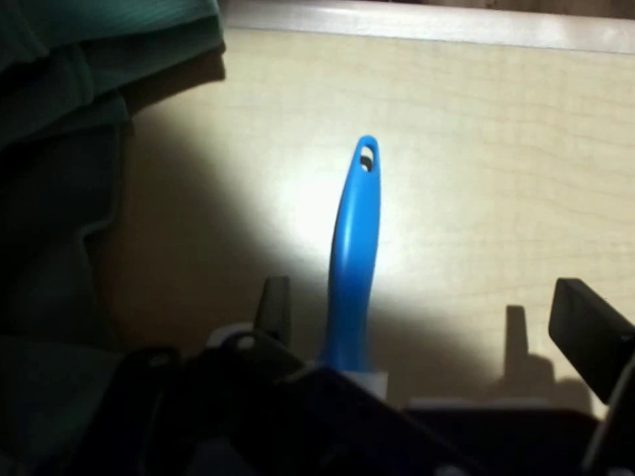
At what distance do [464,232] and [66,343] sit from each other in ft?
0.493

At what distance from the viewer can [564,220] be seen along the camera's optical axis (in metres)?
0.198

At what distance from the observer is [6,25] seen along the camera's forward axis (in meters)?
0.143

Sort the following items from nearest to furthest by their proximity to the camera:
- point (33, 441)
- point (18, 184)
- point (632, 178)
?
1. point (33, 441)
2. point (18, 184)
3. point (632, 178)

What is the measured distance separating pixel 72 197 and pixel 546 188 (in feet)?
0.609

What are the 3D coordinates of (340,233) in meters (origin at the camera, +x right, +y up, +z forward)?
(0.009, 0.002, 0.185)

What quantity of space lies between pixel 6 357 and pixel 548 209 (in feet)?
0.663

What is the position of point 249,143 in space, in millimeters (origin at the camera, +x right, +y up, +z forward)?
(-28, 38, 199)

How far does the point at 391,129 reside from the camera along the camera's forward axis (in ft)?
0.663

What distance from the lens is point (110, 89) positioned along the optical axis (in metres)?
0.183

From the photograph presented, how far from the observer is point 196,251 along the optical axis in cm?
18.9

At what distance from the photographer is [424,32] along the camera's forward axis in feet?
0.694

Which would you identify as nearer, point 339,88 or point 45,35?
point 45,35

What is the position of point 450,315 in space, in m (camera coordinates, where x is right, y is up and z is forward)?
(0.052, -0.031, 0.189)

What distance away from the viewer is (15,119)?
165 millimetres

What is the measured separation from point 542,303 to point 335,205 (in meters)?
0.091

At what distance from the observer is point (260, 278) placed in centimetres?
18.8

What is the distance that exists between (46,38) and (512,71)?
178 mm

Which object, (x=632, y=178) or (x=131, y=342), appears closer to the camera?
(x=131, y=342)

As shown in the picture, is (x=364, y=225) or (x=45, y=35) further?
(x=364, y=225)

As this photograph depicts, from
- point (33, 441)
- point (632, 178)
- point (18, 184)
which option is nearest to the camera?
point (33, 441)

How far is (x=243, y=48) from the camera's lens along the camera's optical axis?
206 millimetres

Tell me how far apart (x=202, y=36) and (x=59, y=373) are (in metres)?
0.129
